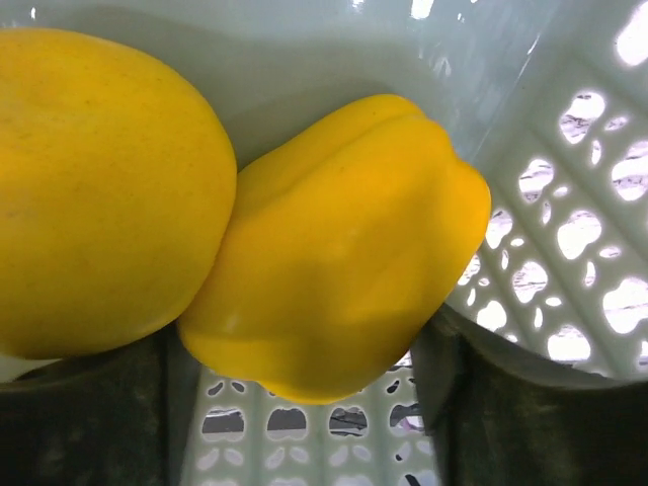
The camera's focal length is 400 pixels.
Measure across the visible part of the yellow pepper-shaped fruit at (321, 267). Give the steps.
Actual size ≈ 8.3 cm
Edges: (247, 379), (424, 114)
Size in pixels = √((424 − 247)² + (379 − 114)²) = 319 px
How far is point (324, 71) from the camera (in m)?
0.116
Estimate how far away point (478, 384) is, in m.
0.080
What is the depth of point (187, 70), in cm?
11.1
